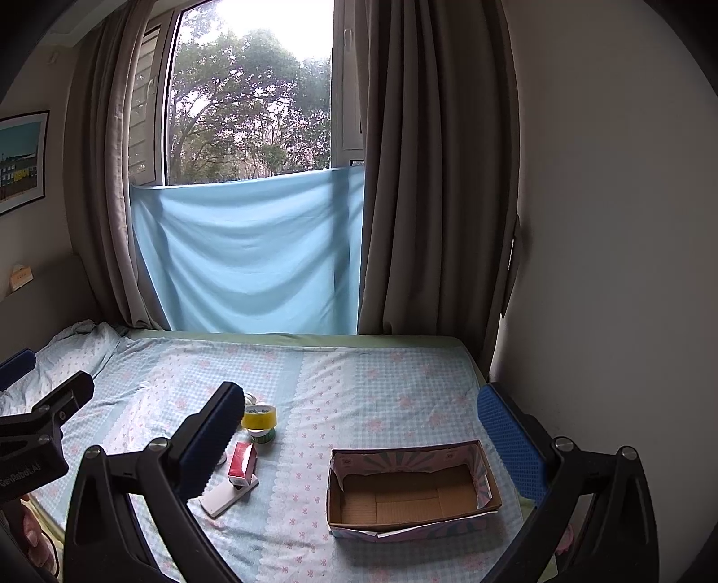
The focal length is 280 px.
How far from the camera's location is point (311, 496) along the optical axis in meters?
0.497

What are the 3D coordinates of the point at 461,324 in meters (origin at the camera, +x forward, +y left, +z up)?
(1.085, -0.424, -0.068)

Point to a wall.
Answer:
[606, 224]

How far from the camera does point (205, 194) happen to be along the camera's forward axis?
3.385 ft

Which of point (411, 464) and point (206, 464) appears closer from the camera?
point (206, 464)

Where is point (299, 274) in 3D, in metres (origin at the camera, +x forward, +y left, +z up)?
(1.200, 0.267, 0.148)

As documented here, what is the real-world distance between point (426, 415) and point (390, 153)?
798 millimetres

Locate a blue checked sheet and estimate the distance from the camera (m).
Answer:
(359, 386), 0.815 m

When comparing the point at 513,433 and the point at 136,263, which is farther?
the point at 136,263

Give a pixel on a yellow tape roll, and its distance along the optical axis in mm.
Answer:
(259, 418), 603 mm

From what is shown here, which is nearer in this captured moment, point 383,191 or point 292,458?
point 292,458

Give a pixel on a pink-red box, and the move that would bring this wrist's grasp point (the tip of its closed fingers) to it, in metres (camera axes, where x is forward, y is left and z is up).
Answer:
[242, 461], offset (0.383, 0.264, -0.311)

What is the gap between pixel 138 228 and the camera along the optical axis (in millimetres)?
1048

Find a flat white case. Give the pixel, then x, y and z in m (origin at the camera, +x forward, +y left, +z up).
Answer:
(228, 492), at (0.466, 0.296, -0.419)

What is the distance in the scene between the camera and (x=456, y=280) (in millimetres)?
1007

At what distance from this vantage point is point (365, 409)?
28.84 inches

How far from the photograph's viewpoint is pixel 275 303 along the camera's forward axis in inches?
49.54

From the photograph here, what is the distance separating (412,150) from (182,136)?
1080 mm

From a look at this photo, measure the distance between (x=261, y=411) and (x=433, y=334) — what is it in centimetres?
74.3

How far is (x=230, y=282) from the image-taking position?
121.3cm

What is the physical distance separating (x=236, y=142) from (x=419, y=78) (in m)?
0.804

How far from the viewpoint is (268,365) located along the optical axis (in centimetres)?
89.6
